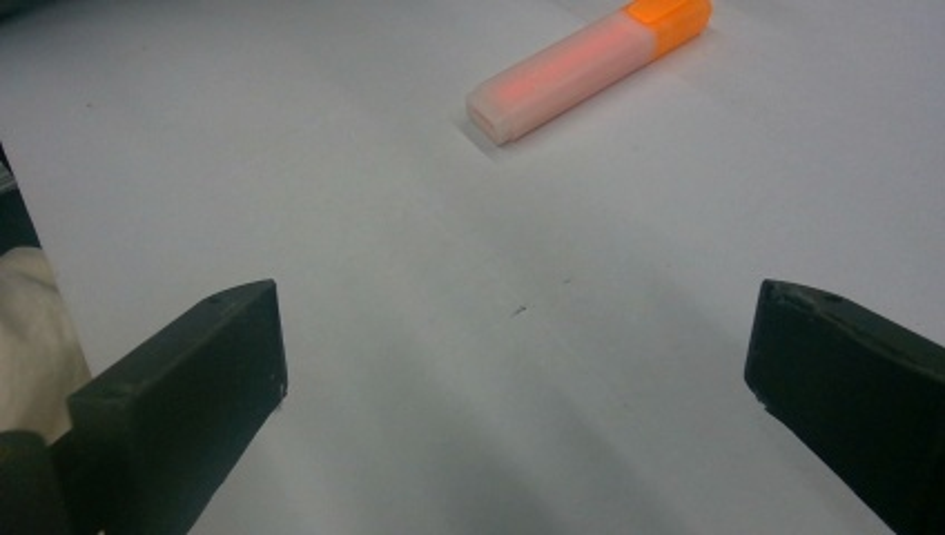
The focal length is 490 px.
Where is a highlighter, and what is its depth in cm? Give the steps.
Position in the image: (585, 70)
Opposite edges: (575, 31), (605, 86)
Size in the image = sqrt((605 - 575)^2 + (86 - 31)^2) = 63 px
Actual size ≈ 2.6 cm
Distance from the camera = focal length * actual size / size in the image = 490 * 2.6 / 63 = 20.2 cm
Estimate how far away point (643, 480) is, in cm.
12.9
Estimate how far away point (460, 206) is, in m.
0.178
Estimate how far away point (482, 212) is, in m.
0.176
